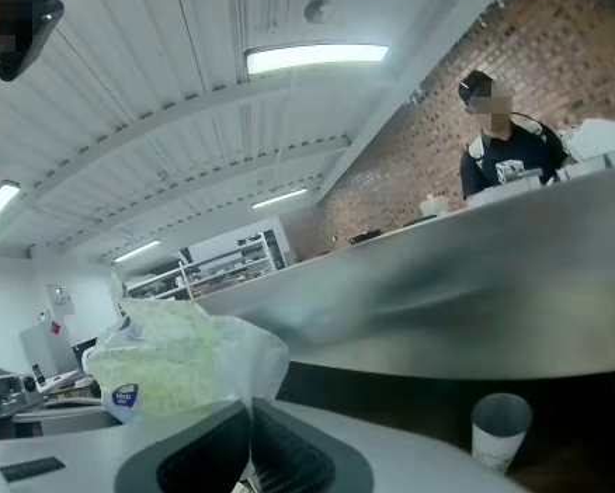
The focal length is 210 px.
<question>what is distance of point (x=135, y=128) to the camera
Measure in centimeters. Reply in plain English.</question>
<answer>The picture puts point (x=135, y=128) at a depth of 148 centimetres.</answer>
<question>Which of point (x=247, y=455) or point (x=287, y=155) is the shorter distance from the camera? Reply in plain English.</question>
<answer>Of point (x=247, y=455) and point (x=287, y=155), the one in front from the camera's view is point (x=247, y=455).</answer>
<question>For this photo, is point (x=63, y=313) or point (x=252, y=422) closer to the camera? Reply in plain English.</question>
<answer>Between point (x=63, y=313) and point (x=252, y=422), the one more in the foreground is point (x=252, y=422).</answer>
<question>How far is point (x=79, y=159) from where the picture was taken (centimeters)? Reply in plain English.</question>
<answer>Relative to the camera, point (x=79, y=159) sits at a depth of 133 centimetres.</answer>
